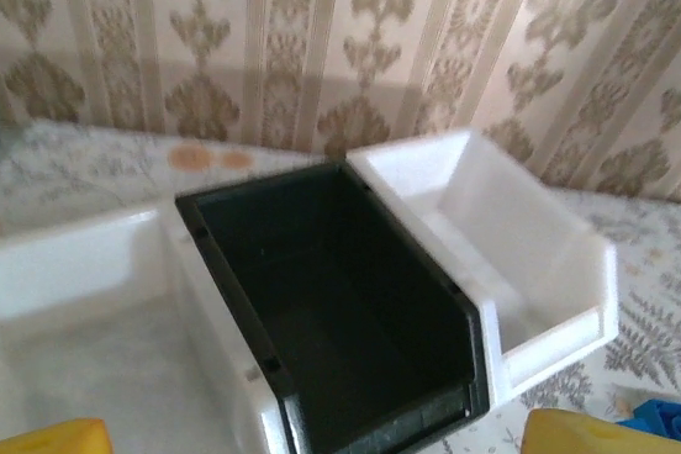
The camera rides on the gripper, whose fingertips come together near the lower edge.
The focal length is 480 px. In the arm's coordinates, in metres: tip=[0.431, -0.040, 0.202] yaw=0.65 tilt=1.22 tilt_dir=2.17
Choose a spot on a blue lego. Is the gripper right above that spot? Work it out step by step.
Blue lego: pixel (665, 418)
Going straight down, the gripper lands: below the picture
Offset right in the picture ≈ 0.245 m
Offset up in the picture ≈ 0.094 m
Picture right, in the arm's axes = (cos(yaw), sin(yaw)) = (cos(0.65), sin(0.65)) = (0.796, 0.605)
Picture up, in the arm's axes = (-sin(yaw), cos(yaw)) = (-0.605, 0.796)
Move = offset right × picture right + offset up × picture up = 0.245 × (0.796, 0.605) + 0.094 × (-0.605, 0.796) = (0.138, 0.223) m
Goal = tip + move = (0.431, -0.040) + (0.138, 0.223) = (0.569, 0.183) m
Length of the move = √(0.138² + 0.223²) = 0.262 m
Lined up (within 0.02 m)? 0.262 ≥ 0.02, so no
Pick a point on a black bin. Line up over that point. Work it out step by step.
Black bin: pixel (360, 334)
Going straight down, the gripper lands: below the picture
Offset right in the picture ≈ 0.059 m
Offset up in the picture ≈ 0.151 m
Picture right, in the arm's axes = (cos(yaw), sin(yaw)) = (cos(0.65), sin(0.65)) = (0.796, 0.605)
Picture up, in the arm's axes = (-sin(yaw), cos(yaw)) = (-0.605, 0.796)
Move = offset right × picture right + offset up × picture up = 0.059 × (0.796, 0.605) + 0.151 × (-0.605, 0.796) = (-0.044, 0.156) m
Goal = tip + move = (0.431, -0.040) + (-0.044, 0.156) = (0.387, 0.116) m
Length of the move = √((-0.044)² + 0.156²) = 0.162 m
Lined up before moving (within 0.02 m)? 0.162 ≥ 0.02, so no
